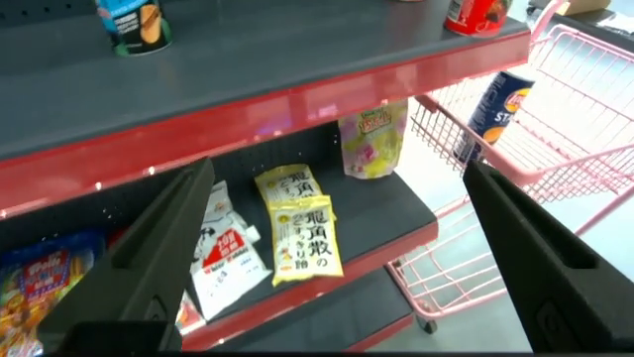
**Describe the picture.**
A gripper's two dark fingers face store shelves with red edges holding packaged goods, with a pink wire shopping cart on the right.

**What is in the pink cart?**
A dark blue cylindrical container is in the pink cart.

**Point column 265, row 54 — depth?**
352 mm.

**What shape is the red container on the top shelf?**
It is cylindrical.

